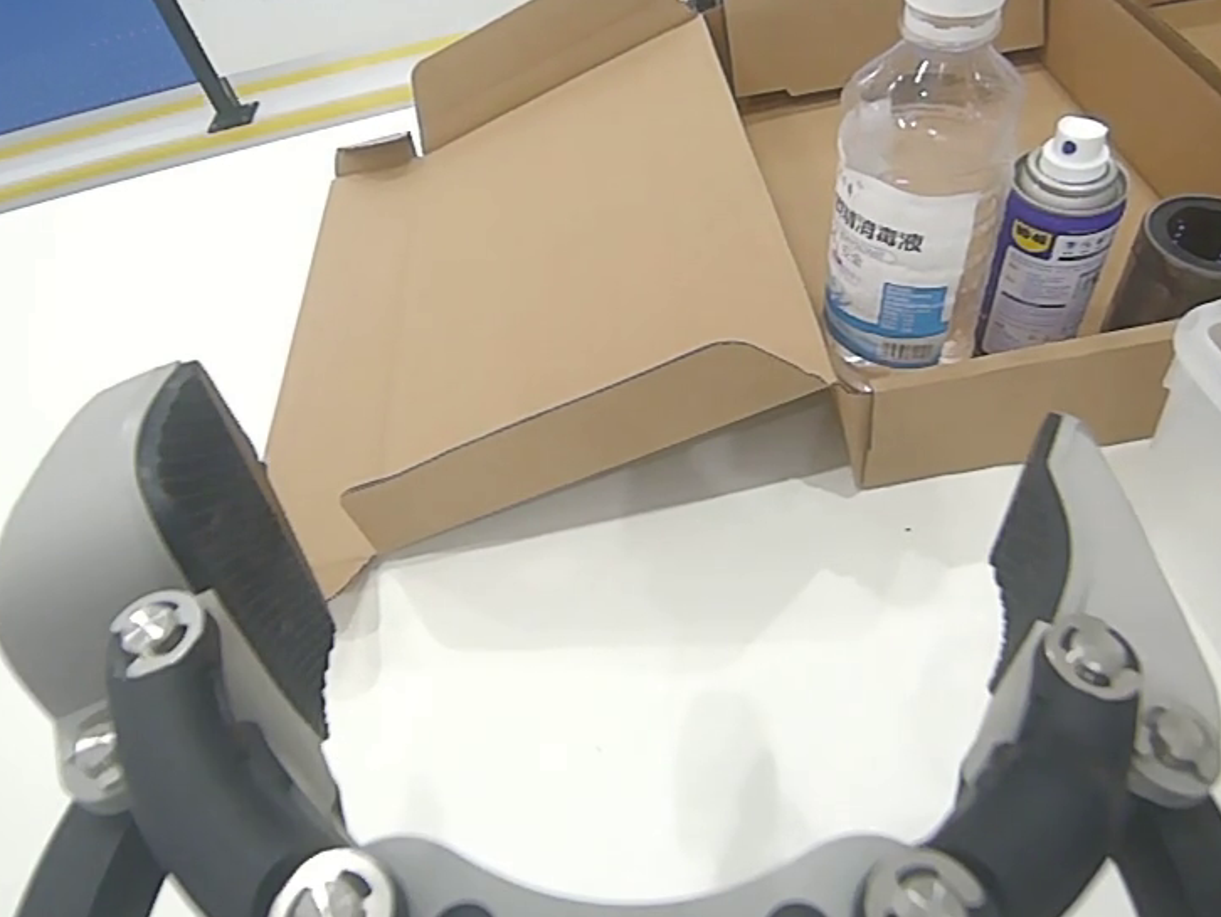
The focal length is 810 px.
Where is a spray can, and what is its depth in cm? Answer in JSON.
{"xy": [1070, 189], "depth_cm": 29.4}
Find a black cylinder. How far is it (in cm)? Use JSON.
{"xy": [1196, 249], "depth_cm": 31.7}
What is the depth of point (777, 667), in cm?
29.4
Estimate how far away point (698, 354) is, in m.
0.26
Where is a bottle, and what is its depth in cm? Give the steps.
Location: (935, 108)
Opposite edges: (839, 144), (1011, 164)
Size in pixels = √((1011 - 839)² + (164 - 144)²) = 173 px
Real size ≈ 5.9 cm
Distance from the camera = focal length × real size / size in pixels = 810 × 5.9 / 173 = 27.6 cm
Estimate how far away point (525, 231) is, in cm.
43.3
